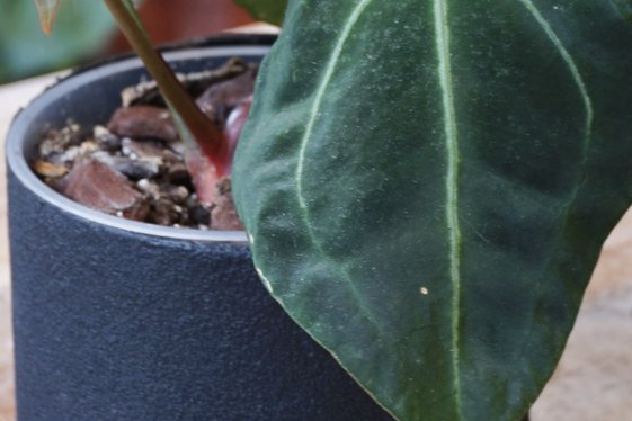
<question>How far is the pot rim from where the picture was taken?</question>
<answer>The depth is 32.0 inches.</answer>
<question>Depth reading at the potted anthurium plant?</question>
<answer>The camera is 30.1 inches from the potted anthurium plant.</answer>
<question>So how far away from us is point x=329, y=151 in this picture?</question>
<answer>It's 29.8 inches away.</answer>
<question>From the camera's point of view, is point x=516, y=340 more than 14 inches away?</question>
<answer>Yes</answer>
<question>Tell me the distance between the camera and point x=400, y=213.</question>
<answer>I'd estimate 29.5 inches.</answer>
<question>Distance of point x=427, y=15 from the lens?</question>
<answer>Depth: 29.9 inches.</answer>
